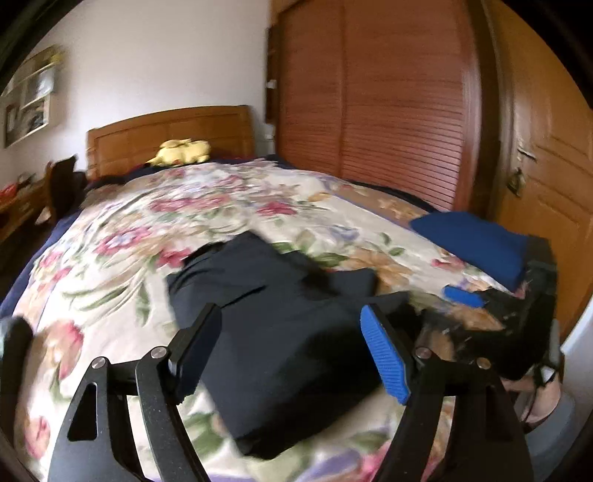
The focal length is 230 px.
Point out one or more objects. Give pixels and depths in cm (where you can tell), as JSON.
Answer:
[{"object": "black garment", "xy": [281, 326]}, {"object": "floral quilt", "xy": [122, 237], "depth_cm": 57.4}]

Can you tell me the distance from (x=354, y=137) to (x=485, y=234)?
80.3 cm

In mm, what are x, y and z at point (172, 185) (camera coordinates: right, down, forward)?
(-686, -372, 1162)

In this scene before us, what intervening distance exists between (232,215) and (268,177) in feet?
1.680

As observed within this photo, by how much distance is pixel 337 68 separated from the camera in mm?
920

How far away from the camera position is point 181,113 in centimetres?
143.2

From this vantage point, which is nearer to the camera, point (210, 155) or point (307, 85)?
point (307, 85)

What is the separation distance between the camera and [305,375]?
158 millimetres

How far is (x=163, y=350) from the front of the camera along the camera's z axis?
70 mm

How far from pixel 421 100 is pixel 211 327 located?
3.197 feet

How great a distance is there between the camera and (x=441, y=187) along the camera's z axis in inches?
27.68

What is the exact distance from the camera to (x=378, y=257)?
0.493 m

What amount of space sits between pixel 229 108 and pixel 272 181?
3.636 feet

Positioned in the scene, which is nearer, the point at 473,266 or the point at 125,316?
the point at 125,316

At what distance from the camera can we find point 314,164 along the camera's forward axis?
4.445 ft

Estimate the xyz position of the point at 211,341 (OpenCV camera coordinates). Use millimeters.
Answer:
(-35, 41, 92)

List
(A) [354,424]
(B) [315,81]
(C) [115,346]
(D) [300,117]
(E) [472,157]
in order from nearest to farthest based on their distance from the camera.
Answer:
1. (A) [354,424]
2. (C) [115,346]
3. (E) [472,157]
4. (B) [315,81]
5. (D) [300,117]

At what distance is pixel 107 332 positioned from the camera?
0.888ft
